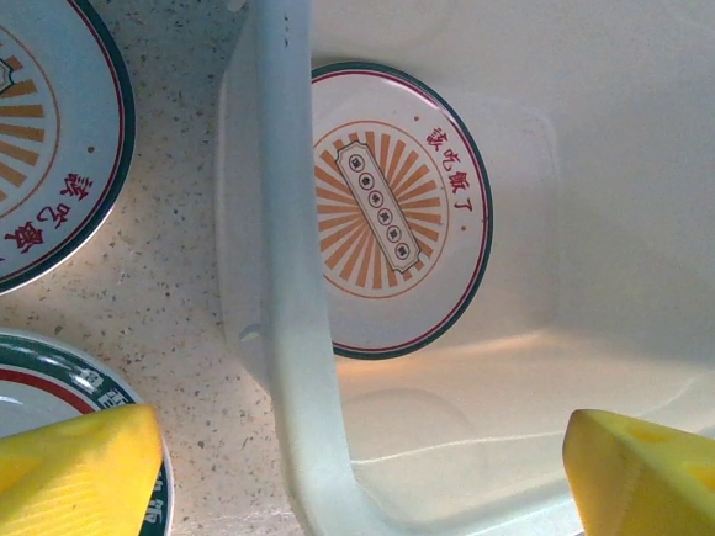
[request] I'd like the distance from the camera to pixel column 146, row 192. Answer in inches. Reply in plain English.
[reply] In camera coordinates, pixel column 146, row 192 has a depth of 10.1 inches.
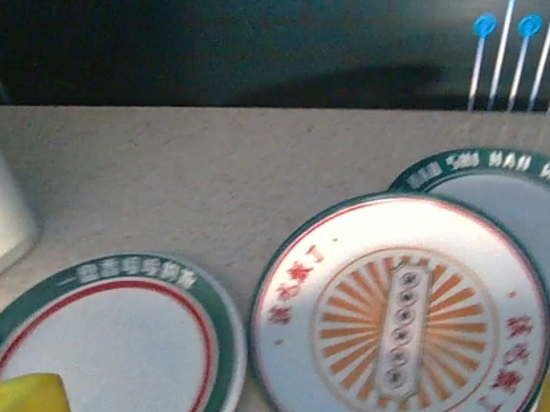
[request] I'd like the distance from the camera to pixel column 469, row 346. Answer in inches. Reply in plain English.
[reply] In camera coordinates, pixel column 469, row 346 has a depth of 11.5 inches.
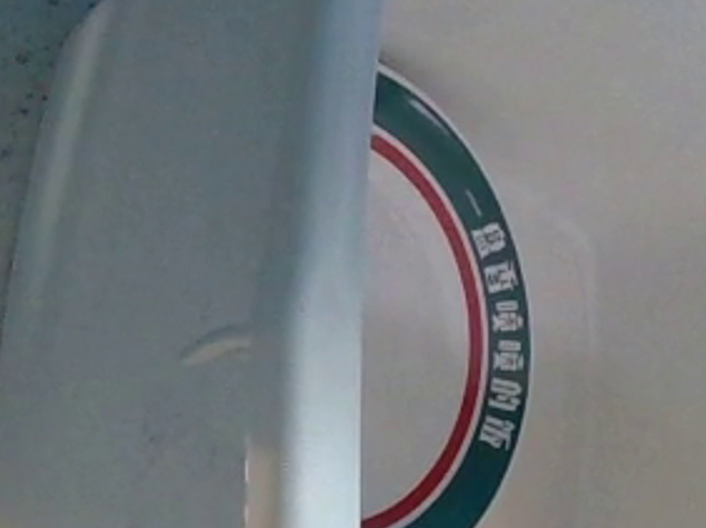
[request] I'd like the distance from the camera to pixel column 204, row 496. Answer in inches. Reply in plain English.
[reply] In camera coordinates, pixel column 204, row 496 has a depth of 6.7 inches.
